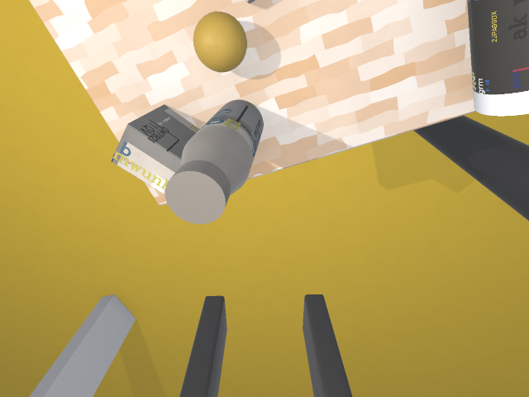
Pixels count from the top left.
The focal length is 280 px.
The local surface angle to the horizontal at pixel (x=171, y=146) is 89°.
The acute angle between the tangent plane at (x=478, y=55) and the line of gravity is 5°.
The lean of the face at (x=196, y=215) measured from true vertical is 90°.
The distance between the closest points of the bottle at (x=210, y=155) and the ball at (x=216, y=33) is 24 mm.
